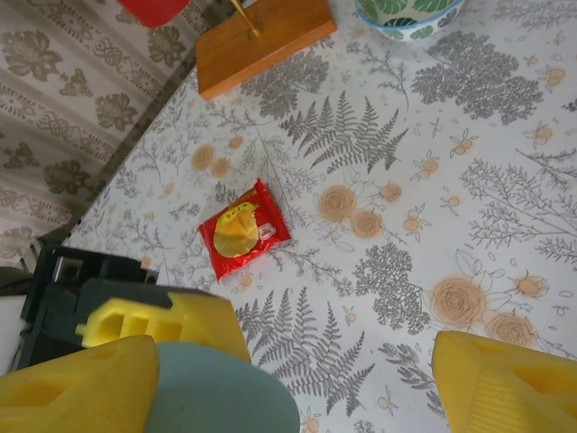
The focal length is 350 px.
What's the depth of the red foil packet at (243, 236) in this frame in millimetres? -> 393
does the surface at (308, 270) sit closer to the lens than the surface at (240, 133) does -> Yep.
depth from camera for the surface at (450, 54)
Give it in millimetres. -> 368
